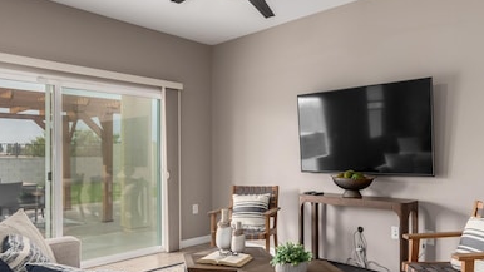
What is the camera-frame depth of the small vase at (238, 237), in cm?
262.9
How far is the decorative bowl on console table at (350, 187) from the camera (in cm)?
350.0
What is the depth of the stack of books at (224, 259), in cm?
251.4
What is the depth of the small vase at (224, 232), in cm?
263.5
